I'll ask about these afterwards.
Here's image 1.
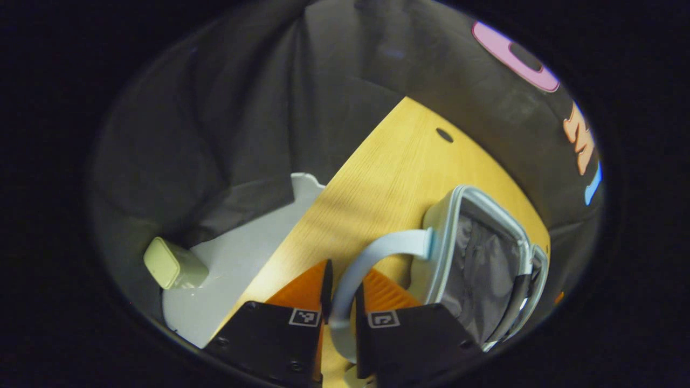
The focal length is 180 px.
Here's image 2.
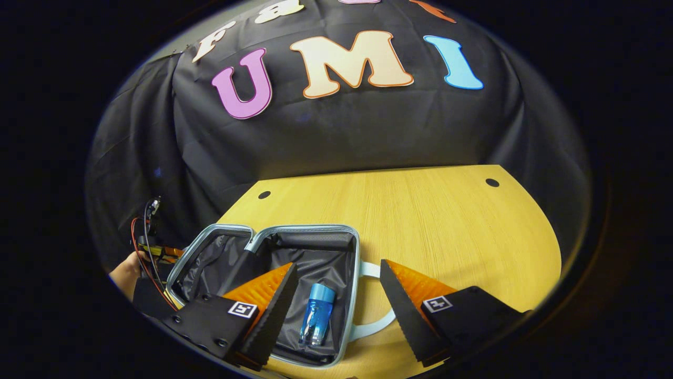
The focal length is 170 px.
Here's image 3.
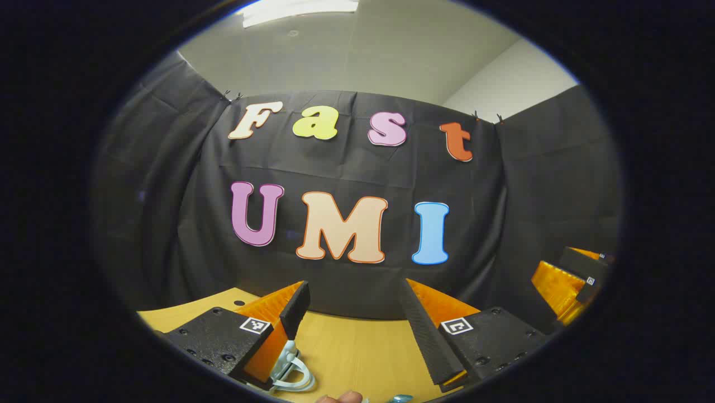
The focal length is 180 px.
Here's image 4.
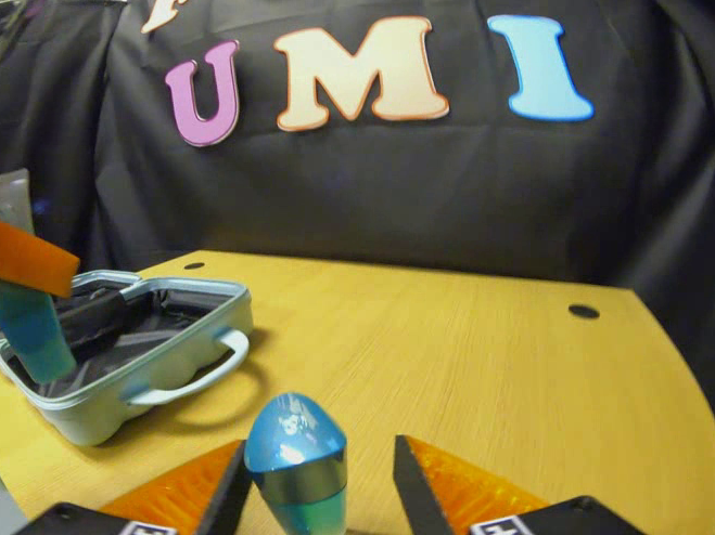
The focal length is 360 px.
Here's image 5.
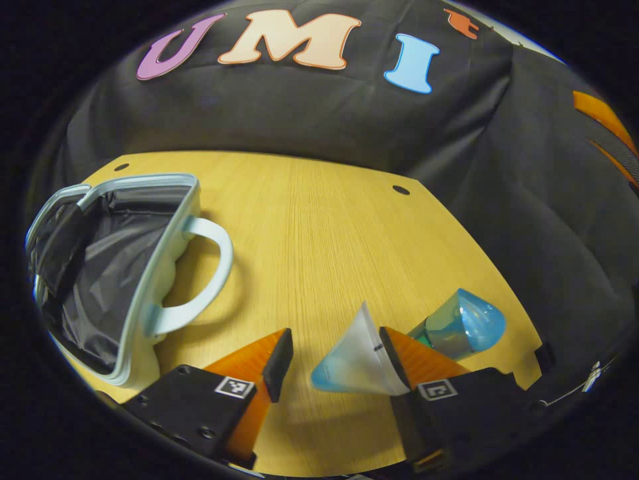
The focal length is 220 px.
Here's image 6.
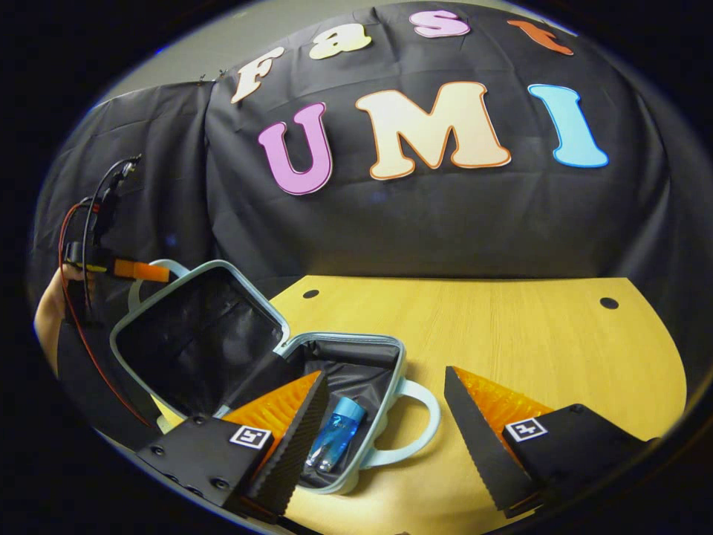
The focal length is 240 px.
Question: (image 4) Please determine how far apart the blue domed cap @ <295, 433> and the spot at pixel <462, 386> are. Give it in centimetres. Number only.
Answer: 29.6

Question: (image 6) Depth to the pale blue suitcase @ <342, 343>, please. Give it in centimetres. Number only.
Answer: 41.0

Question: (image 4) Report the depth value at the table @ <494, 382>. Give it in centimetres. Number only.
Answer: 35.8

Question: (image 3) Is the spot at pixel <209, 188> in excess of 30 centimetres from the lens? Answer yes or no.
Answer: Yes.

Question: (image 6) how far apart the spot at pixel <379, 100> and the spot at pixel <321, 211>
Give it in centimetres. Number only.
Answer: 42.4

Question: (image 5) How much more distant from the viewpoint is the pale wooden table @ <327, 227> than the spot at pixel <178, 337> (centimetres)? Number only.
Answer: 18.9

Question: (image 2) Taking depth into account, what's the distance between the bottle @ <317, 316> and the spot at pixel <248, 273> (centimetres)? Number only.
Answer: 16.6

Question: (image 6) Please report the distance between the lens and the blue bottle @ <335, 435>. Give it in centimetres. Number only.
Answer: 24.7

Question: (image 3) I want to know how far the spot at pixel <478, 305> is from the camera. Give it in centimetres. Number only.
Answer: 52.3

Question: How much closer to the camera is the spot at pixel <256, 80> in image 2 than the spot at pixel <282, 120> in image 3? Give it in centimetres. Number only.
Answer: 30.8

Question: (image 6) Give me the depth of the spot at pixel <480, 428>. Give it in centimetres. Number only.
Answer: 6.9

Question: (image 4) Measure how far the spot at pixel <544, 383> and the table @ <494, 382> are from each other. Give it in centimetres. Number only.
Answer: 6.3

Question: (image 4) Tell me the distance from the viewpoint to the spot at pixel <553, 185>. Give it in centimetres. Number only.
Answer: 59.5

